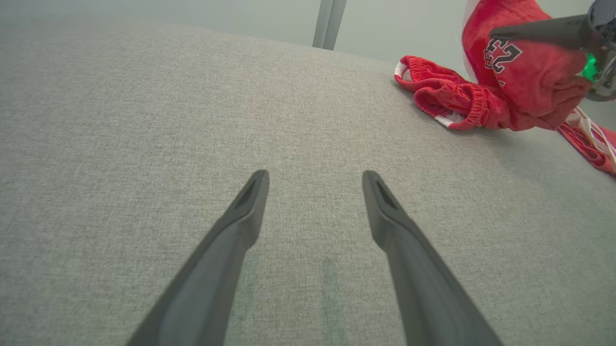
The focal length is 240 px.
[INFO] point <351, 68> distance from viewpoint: 13 inches
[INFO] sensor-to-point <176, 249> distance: 5 inches
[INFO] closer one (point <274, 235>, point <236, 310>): point <236, 310>
